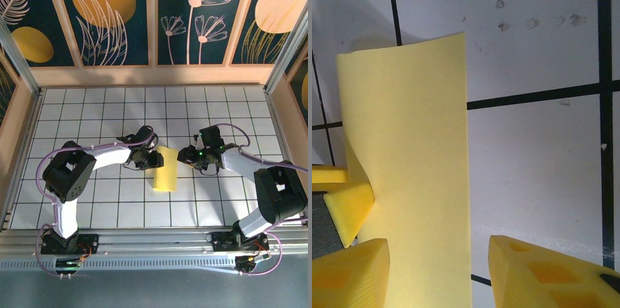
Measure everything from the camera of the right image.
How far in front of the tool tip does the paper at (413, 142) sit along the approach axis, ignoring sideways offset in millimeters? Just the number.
75
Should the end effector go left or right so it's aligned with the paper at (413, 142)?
left
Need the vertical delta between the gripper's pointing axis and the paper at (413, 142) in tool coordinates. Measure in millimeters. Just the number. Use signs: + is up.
11
